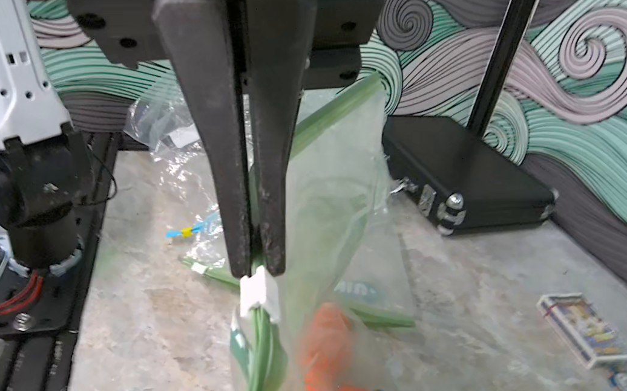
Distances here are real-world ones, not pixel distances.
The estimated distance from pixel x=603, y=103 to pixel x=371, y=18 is 70.9 centimeters.
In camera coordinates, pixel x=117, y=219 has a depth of 52.1 centimeters.
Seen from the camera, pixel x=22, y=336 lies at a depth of 36.6 centimeters.
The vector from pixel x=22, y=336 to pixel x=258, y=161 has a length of 37.6 centimeters.
